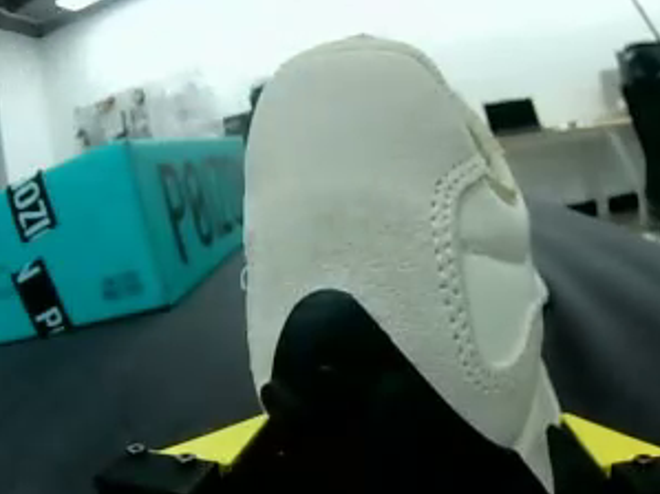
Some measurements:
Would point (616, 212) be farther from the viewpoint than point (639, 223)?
Yes
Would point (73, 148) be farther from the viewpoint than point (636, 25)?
Yes
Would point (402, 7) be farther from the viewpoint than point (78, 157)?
Yes
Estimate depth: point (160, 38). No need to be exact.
3.1 m
